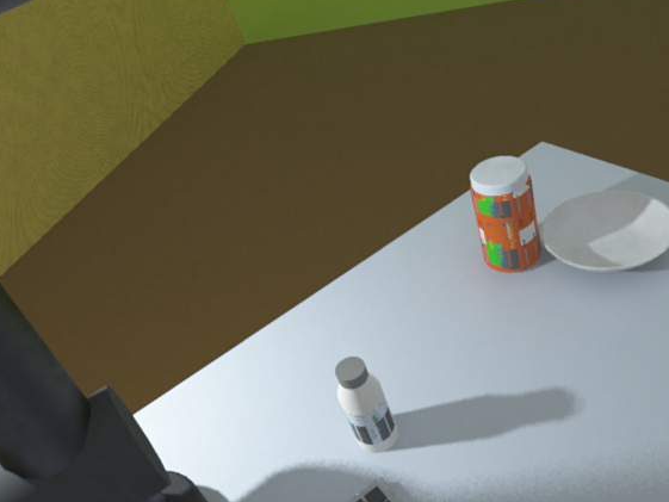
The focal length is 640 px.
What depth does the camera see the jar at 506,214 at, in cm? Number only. 74.7
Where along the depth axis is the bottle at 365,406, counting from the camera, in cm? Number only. 61.6
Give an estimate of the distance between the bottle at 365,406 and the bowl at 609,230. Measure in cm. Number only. 41.1
